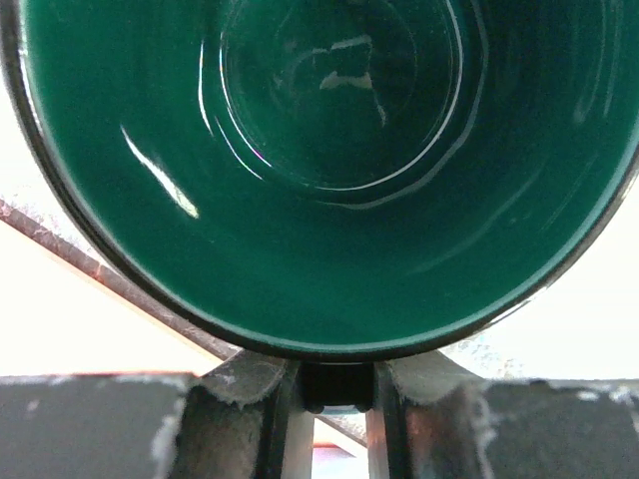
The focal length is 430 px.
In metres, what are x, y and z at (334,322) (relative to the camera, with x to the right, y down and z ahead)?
(0.003, 0.017, 0.089)

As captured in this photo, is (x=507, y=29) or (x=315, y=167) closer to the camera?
(x=507, y=29)

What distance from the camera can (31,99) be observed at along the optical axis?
75 mm

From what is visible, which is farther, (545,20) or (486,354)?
(486,354)

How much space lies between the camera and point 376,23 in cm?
13.3

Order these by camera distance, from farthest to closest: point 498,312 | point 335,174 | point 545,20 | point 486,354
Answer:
point 486,354 → point 335,174 → point 545,20 → point 498,312

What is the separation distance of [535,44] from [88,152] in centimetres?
10.3

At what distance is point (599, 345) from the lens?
211 mm

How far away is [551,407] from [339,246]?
86mm

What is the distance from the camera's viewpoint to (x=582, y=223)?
7.7 centimetres

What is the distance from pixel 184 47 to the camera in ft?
0.390

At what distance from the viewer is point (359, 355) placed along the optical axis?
3.33 inches

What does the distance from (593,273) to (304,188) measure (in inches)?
5.92

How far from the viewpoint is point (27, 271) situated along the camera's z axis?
0.209 meters

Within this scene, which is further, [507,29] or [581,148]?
[507,29]

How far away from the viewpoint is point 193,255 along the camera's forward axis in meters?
0.095

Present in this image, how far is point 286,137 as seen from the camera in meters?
0.139

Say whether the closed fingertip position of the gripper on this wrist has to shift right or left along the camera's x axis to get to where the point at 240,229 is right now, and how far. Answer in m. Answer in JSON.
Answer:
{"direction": "left", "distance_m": 0.027}

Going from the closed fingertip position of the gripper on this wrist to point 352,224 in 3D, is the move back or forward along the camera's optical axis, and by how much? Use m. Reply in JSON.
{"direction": "back", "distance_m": 0.023}

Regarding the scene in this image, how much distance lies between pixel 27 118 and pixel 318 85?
8.3 centimetres

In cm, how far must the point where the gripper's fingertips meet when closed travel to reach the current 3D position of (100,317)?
13.4

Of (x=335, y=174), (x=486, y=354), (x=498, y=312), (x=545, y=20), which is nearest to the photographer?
(x=498, y=312)

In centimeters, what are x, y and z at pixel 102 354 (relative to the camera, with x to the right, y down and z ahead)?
(-11.1, 5.9, 22.6)

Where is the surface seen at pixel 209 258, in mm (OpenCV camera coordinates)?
(-24, 4, 97)

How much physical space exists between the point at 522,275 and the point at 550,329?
0.156 meters

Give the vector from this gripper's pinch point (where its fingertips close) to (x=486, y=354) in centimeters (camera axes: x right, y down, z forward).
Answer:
(7.9, 4.0, 6.7)
